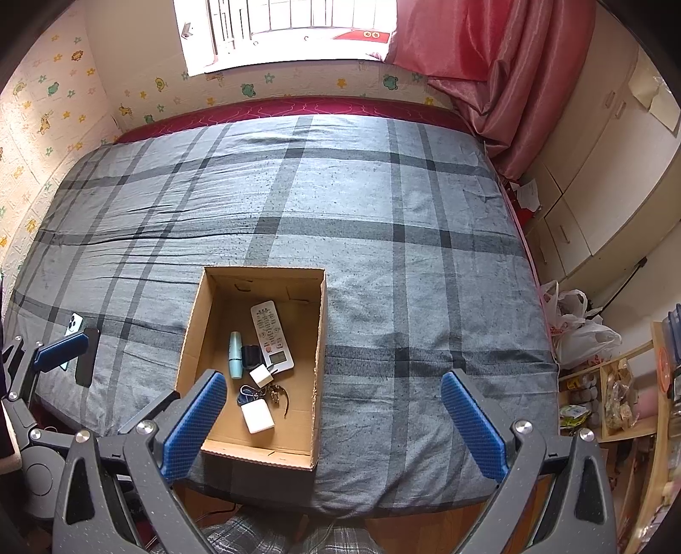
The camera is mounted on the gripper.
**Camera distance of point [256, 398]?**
416 millimetres.

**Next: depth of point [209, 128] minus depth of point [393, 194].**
163 millimetres.

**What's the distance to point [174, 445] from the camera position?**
68 millimetres.

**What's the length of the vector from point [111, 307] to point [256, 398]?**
469 millimetres.

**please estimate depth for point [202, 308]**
402 millimetres.

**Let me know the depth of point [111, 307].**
493 millimetres.

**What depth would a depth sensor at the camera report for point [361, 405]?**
421 millimetres.

